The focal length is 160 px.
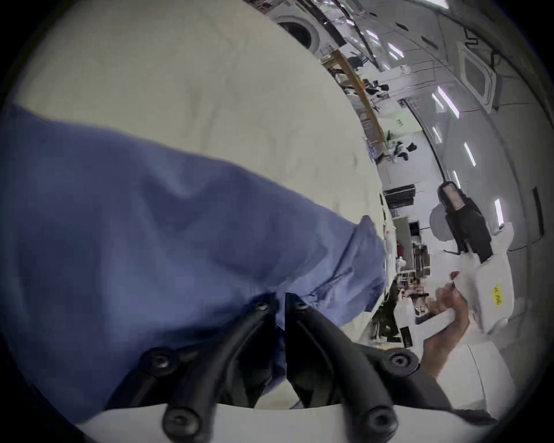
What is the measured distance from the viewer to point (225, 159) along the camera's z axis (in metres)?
0.10

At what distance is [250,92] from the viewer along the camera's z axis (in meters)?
0.13

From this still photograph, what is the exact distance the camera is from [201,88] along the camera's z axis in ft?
0.30

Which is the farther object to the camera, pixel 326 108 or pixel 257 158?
pixel 326 108

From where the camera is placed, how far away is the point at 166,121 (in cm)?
7.5

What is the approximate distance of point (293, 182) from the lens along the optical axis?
0.538ft

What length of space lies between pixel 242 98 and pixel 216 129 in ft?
0.18

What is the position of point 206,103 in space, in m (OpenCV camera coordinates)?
(-0.054, -0.090, 0.096)

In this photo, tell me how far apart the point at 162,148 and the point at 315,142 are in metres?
0.20

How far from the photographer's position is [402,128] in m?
3.37

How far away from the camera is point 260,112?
14.0 centimetres

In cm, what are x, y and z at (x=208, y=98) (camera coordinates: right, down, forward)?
(-5.4, -9.7, 9.7)

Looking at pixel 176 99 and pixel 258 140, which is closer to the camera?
pixel 176 99

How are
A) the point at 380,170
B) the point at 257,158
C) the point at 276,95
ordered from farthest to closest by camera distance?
the point at 380,170 > the point at 276,95 > the point at 257,158

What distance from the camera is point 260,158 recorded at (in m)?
0.13

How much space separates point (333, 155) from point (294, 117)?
113 millimetres

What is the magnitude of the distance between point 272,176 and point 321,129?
185 mm

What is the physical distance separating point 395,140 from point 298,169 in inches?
193.14

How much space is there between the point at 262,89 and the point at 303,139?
0.08 metres

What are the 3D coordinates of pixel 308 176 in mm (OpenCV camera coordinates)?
(36, -54, 186)

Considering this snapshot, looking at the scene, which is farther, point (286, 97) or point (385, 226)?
point (385, 226)

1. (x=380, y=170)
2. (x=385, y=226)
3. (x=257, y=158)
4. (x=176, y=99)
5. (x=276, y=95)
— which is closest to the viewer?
(x=176, y=99)

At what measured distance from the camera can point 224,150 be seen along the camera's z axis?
107 mm
